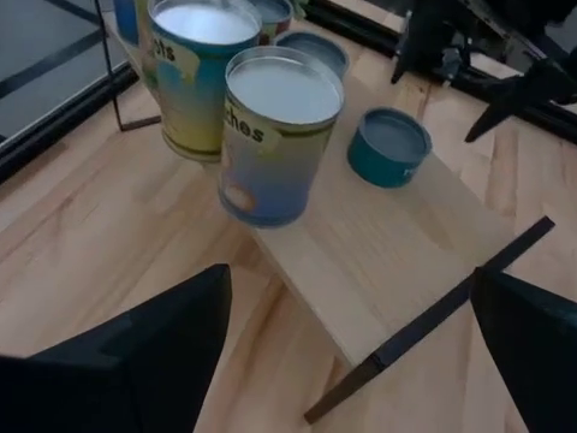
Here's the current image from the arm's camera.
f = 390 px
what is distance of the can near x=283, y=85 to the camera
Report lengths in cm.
22.0 cm

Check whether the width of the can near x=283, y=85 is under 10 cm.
yep

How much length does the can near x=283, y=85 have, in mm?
114 mm

